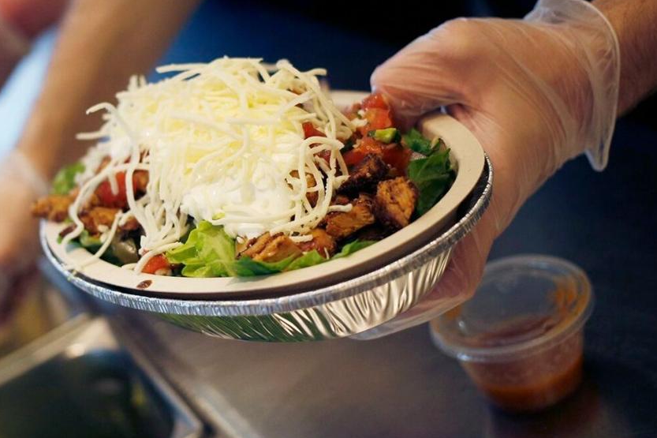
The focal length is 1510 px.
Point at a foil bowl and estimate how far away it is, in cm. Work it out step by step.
Pixel: (312, 304)
Endpoints: (72, 282), (446, 265)
Size in the image = √((446 − 72)² + (282 − 265)²) = 374 px
True size ≈ 14.3 cm
Distance from the camera = focal length × true size ÷ size in the image = 1510 × 14.3 ÷ 374 = 57.7 cm
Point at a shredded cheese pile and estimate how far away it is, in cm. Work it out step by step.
Pixel: (219, 152)
Endpoints: (82, 173), (352, 131)
Size in the image = √((352 − 82)² + (173 − 131)²) = 273 px
True size ≈ 11.2 cm
Distance from the camera = focal length × true size ÷ size in the image = 1510 × 11.2 ÷ 273 = 61.9 cm
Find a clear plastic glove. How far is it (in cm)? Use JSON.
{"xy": [509, 111], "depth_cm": 65.2}
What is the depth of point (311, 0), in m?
1.279
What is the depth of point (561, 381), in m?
0.681
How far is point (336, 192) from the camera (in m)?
0.601
